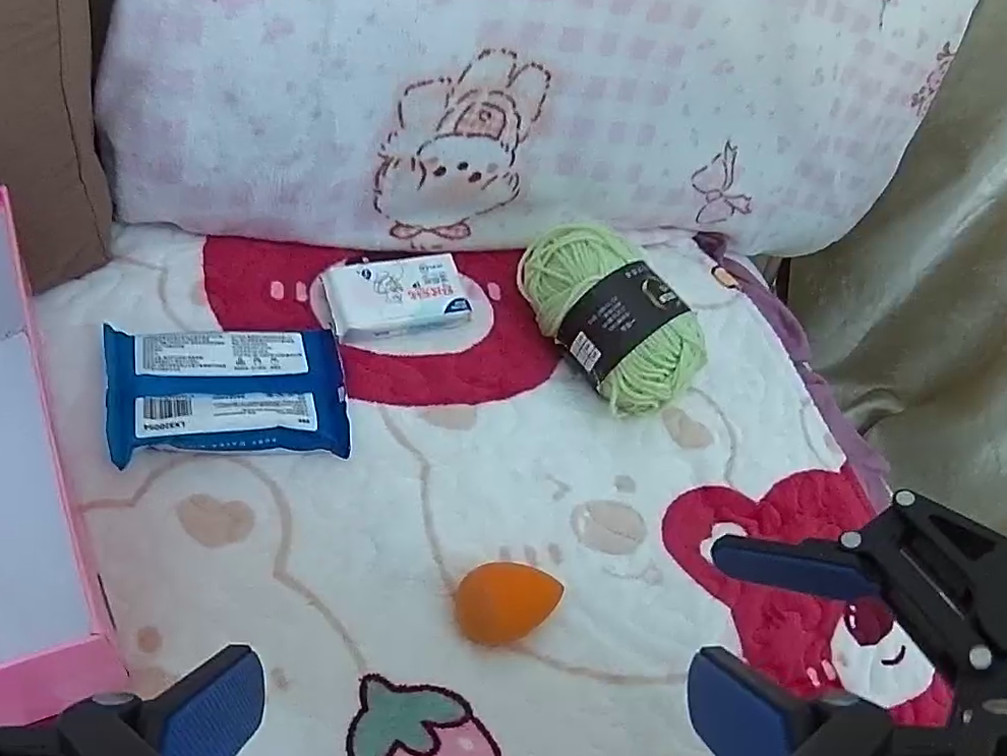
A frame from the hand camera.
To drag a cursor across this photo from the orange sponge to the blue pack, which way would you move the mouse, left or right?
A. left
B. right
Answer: A
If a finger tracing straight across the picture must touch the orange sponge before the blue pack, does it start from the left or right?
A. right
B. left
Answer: A
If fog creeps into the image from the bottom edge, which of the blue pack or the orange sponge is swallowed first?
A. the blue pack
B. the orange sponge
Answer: B
